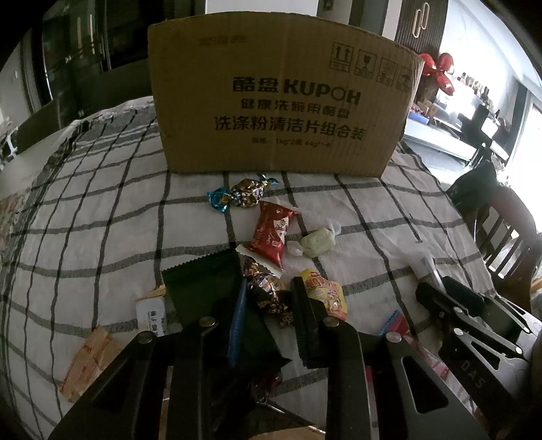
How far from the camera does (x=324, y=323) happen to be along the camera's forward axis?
0.074m

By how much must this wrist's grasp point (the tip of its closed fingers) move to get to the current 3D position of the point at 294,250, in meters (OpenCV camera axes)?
(0.018, -0.021, 0.016)

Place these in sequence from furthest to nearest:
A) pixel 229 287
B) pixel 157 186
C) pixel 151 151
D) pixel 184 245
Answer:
pixel 151 151 > pixel 157 186 > pixel 184 245 > pixel 229 287

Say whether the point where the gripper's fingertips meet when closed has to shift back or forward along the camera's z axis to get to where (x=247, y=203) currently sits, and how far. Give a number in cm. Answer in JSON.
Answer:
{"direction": "forward", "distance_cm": 4.2}

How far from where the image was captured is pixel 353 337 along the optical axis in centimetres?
6.3

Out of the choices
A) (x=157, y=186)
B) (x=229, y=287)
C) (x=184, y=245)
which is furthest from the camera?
(x=157, y=186)

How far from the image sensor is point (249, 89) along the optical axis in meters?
0.128

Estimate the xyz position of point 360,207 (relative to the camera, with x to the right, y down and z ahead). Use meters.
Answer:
(0.089, -0.021, 0.186)

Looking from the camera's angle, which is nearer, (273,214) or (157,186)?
(273,214)

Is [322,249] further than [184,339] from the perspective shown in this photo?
Yes

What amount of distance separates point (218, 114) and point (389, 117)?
0.485ft

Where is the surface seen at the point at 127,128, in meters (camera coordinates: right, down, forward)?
(-0.246, -0.177, 0.269)

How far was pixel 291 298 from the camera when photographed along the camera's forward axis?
0.105 metres

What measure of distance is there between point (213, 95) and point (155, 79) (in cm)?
5.0

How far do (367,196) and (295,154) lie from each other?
0.086 m

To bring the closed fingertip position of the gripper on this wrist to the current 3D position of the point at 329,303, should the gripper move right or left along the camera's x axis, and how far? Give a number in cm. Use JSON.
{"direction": "right", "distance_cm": 3.6}

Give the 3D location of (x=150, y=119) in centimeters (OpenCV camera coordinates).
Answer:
(-20.8, -19.5, 28.5)

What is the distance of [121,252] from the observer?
0.139m

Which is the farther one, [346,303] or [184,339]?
[346,303]

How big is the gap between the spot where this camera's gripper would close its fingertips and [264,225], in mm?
41

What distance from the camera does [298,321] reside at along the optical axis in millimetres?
81

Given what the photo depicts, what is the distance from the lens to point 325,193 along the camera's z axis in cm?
19.3

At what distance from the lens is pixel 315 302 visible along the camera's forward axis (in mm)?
91

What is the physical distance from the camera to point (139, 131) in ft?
0.849

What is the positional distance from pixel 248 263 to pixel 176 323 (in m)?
0.061

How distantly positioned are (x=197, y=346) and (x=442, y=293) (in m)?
0.160

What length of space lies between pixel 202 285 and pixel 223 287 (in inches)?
0.54
